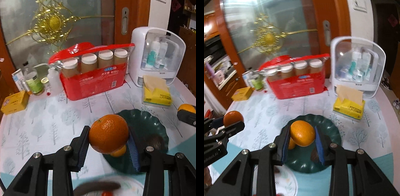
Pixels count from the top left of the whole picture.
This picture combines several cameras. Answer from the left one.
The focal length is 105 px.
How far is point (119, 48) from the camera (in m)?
0.378
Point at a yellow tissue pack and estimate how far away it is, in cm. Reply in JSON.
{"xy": [156, 92], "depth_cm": 40.7}
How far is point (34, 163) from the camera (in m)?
0.056
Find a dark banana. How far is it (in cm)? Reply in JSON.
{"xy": [96, 186], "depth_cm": 22.0}
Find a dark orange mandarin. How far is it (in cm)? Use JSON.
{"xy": [108, 134], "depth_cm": 9.6}
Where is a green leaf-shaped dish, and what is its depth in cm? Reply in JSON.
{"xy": [148, 122], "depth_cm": 37.3}
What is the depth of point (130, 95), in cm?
48.3
